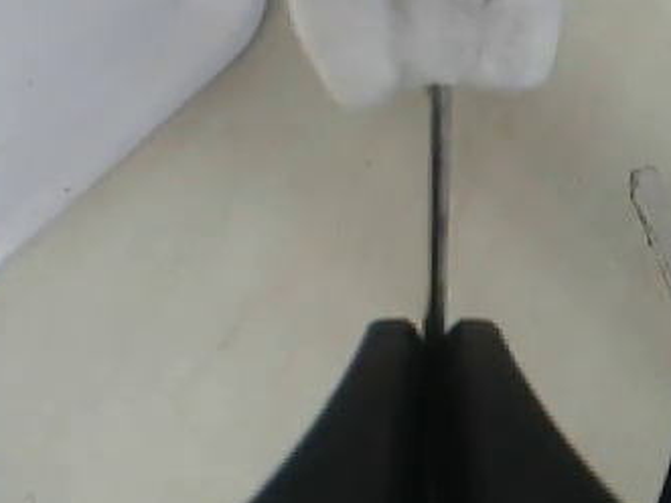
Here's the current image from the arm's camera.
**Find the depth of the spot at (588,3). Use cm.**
Roughly 36.4 centimeters.

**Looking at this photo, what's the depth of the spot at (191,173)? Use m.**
Estimated at 0.259 meters.

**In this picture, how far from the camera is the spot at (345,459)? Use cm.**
I'd estimate 8.7 centimeters.

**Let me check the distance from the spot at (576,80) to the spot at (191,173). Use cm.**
16.0 centimeters

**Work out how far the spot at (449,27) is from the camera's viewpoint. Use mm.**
It's about 106 millimeters away.

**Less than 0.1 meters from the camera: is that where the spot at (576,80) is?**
No

